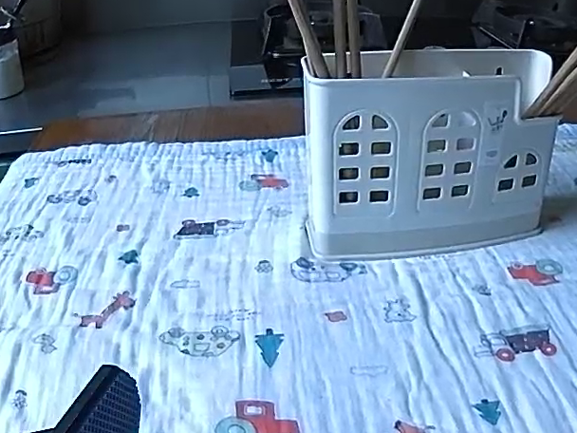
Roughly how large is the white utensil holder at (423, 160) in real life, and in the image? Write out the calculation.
Actual size ≈ 15.7 cm
Edges: (429, 49), (434, 252)
Apparent size = √((434 - 429)² + (252 - 49)²) = 203 px
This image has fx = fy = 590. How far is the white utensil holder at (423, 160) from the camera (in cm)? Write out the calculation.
Distance from the camera = focal length × actual size / apparent size = 590 × 15.7 / 203 = 45.6 cm
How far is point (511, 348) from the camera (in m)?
0.363
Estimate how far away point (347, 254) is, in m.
0.449
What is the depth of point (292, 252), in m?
0.450
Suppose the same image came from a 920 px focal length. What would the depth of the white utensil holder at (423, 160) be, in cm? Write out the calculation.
Distance from the camera = focal length × actual size / apparent size = 920 × 15.7 / 203 = 71.2 cm
